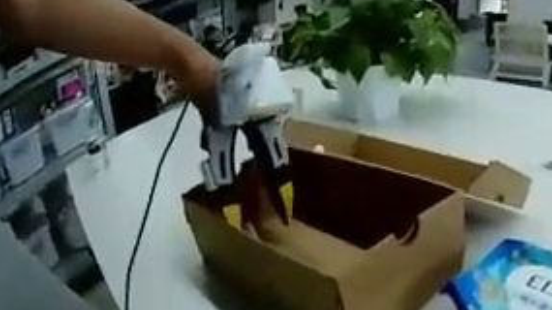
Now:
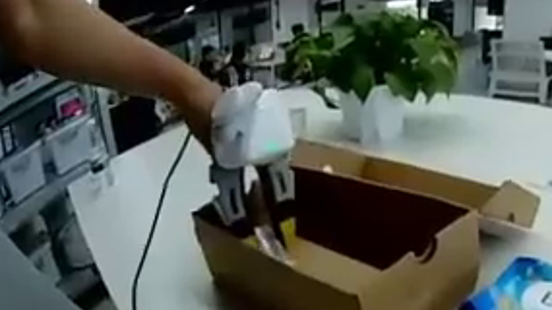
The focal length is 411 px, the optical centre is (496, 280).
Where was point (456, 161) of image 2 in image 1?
[448, 141]
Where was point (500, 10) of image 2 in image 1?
out of view
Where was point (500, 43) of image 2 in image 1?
[504, 26]
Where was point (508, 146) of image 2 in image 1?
[504, 128]
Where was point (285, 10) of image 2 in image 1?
out of view
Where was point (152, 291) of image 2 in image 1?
[144, 272]
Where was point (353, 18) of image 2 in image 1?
out of view
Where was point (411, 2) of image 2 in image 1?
out of view
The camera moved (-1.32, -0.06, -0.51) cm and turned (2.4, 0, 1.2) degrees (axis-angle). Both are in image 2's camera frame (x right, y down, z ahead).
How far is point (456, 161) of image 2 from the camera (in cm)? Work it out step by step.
In image 1: (448, 141)
Lens distortion: too large to triangulate
Depth ≈ 73.2 cm
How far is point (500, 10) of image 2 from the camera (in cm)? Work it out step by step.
In image 1: out of view, so can't triangulate
Depth ≈ 498.4 cm
